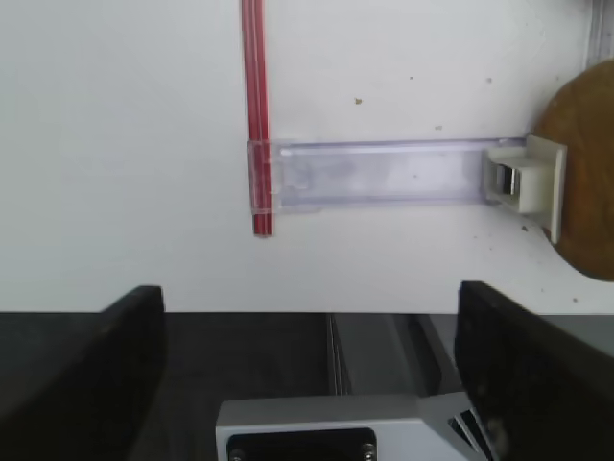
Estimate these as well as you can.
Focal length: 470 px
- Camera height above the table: 9.7 in.
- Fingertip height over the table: 5.4 in.
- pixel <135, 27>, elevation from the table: 0.0 in.
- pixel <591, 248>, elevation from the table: 2.4 in.
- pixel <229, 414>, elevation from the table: 0.8 in.
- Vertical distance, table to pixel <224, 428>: 1.2 in.
